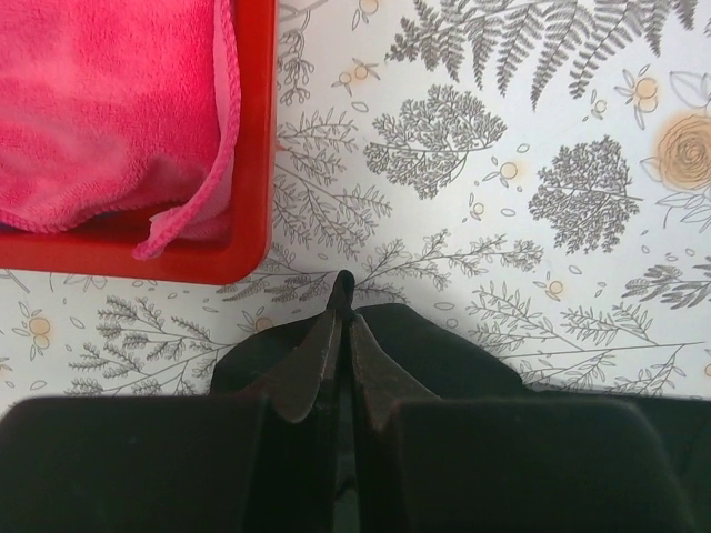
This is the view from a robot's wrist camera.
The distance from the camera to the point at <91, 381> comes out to 268mm.
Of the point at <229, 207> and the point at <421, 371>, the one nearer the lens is the point at <229, 207>.
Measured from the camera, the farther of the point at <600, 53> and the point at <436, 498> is the point at <600, 53>.
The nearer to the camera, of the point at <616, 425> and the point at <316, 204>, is the point at <616, 425>.
